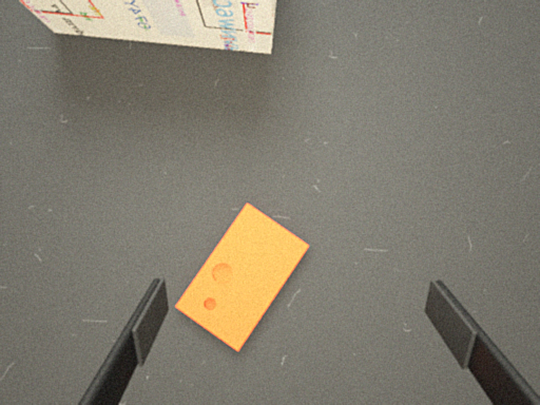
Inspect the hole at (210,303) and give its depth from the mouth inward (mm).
roughly 4 millimetres

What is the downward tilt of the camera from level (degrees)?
roughly 86 deg

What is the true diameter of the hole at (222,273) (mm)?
roughly 17 millimetres

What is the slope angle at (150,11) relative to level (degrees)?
roughly 90 deg

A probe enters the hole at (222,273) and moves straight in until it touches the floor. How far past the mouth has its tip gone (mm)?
roughly 3 millimetres

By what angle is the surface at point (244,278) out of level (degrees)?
roughly 0 deg

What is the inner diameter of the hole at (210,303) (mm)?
roughly 10 millimetres

